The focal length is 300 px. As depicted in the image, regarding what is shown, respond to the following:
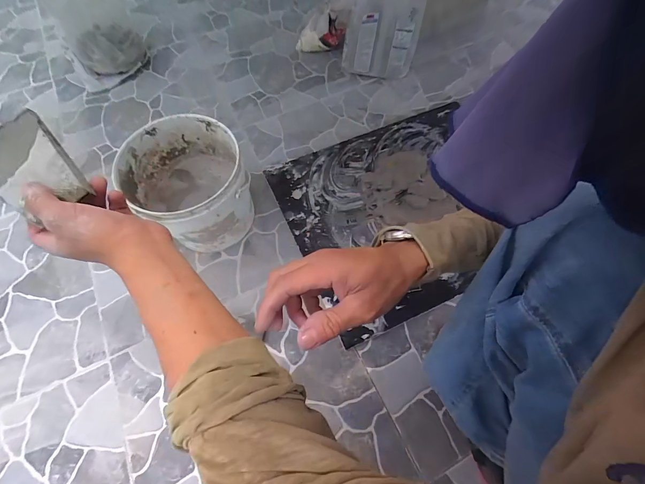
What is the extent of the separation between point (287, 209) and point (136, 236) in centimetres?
39.5

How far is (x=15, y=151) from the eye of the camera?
0.292 metres

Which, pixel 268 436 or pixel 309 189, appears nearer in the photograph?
pixel 268 436

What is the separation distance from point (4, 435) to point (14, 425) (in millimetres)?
19

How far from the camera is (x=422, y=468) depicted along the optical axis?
1.560 feet

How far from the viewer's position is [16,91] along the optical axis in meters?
0.836

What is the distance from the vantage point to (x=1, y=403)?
20.45 inches

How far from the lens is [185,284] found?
10.63 inches

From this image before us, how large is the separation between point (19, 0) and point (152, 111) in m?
0.752

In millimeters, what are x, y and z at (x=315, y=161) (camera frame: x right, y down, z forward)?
(-16, -189, 713)

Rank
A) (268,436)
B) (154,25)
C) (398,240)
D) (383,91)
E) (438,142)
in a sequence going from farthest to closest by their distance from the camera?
(154,25) > (383,91) > (438,142) > (398,240) > (268,436)

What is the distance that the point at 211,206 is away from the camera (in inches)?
18.63

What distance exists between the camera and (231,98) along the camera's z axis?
35.55 inches

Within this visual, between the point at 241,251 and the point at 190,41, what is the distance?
0.773 m

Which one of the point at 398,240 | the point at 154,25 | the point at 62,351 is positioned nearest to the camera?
the point at 398,240

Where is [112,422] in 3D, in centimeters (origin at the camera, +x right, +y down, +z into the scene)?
(-34.8, 29.9, 50.3)

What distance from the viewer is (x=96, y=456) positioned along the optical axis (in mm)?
486

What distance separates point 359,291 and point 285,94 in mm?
702

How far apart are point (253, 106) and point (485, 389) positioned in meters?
0.805

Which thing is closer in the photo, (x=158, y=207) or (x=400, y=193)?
(x=158, y=207)

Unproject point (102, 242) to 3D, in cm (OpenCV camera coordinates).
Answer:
(-19.1, 0.1, 26.5)

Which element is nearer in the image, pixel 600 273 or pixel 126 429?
pixel 600 273

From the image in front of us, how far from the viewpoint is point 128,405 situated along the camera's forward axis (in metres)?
0.513
